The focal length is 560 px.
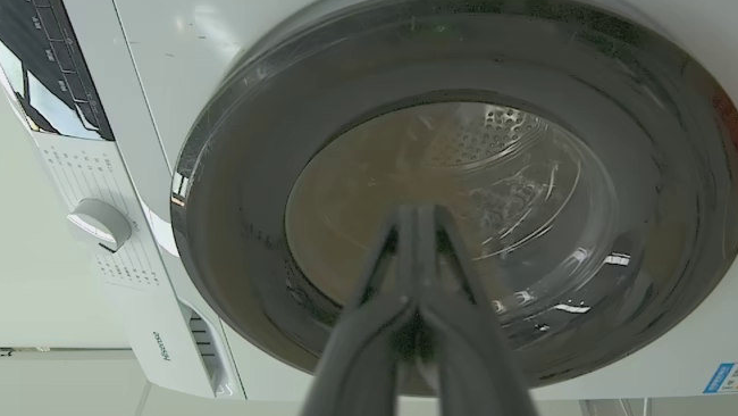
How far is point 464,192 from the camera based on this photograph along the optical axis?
1.853ft

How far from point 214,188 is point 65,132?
158mm

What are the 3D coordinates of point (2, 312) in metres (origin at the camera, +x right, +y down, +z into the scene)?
(-0.882, 0.249, 1.412)

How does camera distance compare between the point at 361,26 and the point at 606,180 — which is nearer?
the point at 361,26

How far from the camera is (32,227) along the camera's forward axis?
1.242 m

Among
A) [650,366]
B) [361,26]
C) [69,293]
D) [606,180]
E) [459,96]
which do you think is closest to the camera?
[361,26]

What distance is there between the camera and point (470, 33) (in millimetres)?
349

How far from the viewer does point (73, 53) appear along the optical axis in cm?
44.5

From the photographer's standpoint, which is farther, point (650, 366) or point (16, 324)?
point (16, 324)

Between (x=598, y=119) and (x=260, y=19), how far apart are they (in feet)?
0.854

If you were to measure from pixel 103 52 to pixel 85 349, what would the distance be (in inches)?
49.80

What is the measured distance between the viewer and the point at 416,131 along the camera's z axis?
20.38 inches

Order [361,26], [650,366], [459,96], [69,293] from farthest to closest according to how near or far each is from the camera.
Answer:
[69,293] > [650,366] > [459,96] > [361,26]

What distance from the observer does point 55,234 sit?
1.245 meters

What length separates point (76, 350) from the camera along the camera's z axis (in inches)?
58.81

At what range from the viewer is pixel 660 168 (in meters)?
0.430

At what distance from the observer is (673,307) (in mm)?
540

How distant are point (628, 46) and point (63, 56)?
417 millimetres

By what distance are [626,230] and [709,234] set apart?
0.222ft

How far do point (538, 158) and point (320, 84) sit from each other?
0.252 meters

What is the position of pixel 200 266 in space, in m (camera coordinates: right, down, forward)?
(-0.144, 0.049, 0.495)

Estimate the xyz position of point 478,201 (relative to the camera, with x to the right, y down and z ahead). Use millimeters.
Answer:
(111, -7, 574)

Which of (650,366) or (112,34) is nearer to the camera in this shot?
(112,34)
